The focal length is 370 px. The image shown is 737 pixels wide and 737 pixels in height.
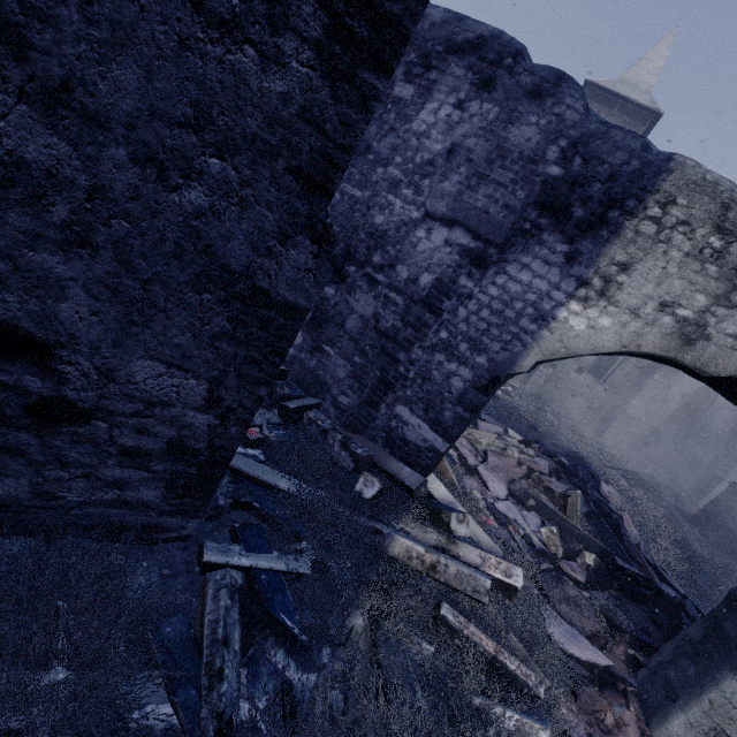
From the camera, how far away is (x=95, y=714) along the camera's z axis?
1488 millimetres

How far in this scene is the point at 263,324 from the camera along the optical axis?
191cm

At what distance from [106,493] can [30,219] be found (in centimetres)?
148

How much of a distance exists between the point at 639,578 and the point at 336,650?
476cm

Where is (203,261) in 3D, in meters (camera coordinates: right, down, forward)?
(-0.74, -0.48, 1.64)

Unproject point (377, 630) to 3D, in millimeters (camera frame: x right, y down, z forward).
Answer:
(61, 1838, 2586)

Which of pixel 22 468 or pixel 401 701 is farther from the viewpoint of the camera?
pixel 401 701

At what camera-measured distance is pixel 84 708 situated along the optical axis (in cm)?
152

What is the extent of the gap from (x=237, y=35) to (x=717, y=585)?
12.0 m

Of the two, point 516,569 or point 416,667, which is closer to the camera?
point 416,667

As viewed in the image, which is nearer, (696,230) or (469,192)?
(696,230)

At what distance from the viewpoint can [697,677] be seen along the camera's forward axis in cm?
327

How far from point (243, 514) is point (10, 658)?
5.29 feet

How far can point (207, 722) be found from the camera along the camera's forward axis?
1.69 meters

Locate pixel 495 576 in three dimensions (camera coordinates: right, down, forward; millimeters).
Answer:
(1157, 1890, 3352)

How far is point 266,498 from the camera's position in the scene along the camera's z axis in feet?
9.73

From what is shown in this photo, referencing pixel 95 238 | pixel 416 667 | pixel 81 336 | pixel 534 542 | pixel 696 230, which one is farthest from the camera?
pixel 534 542

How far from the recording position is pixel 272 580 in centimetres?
253

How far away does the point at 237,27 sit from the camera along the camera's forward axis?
1.30 m

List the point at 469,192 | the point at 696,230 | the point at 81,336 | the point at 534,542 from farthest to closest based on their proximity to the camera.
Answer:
the point at 534,542, the point at 469,192, the point at 696,230, the point at 81,336

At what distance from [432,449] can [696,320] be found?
101 inches

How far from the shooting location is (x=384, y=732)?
6.64ft

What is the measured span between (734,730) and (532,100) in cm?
562
